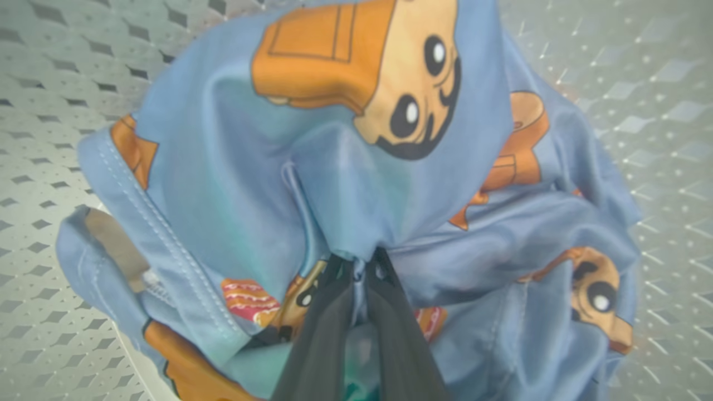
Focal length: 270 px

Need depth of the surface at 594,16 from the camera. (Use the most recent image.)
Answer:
0.165 m.
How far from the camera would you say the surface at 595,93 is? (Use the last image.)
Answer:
0.180 m.
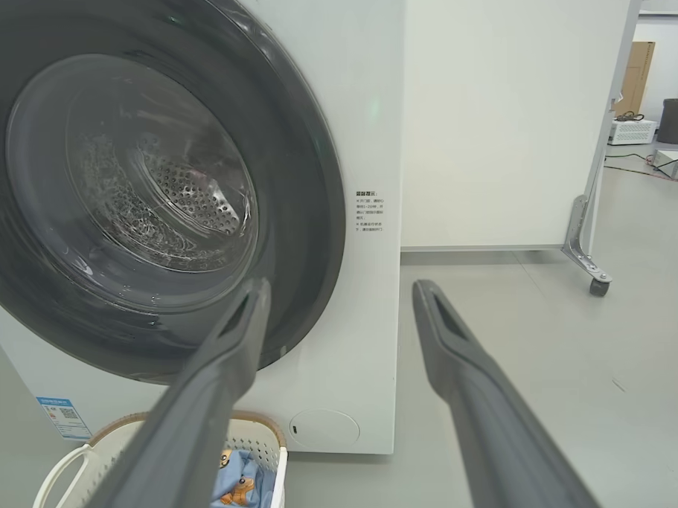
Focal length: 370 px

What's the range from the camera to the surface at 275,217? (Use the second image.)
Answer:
0.363 m.
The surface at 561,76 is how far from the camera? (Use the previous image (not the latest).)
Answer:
0.173 m.
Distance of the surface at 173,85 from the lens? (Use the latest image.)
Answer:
0.325 m.
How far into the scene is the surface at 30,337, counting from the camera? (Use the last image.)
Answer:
0.479 m.
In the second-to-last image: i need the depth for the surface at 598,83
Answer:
0.178 m.
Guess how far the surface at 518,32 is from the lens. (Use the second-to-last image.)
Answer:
0.155 m.
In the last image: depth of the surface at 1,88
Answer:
0.319 m.
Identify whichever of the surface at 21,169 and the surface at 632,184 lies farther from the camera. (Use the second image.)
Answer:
The surface at 632,184.
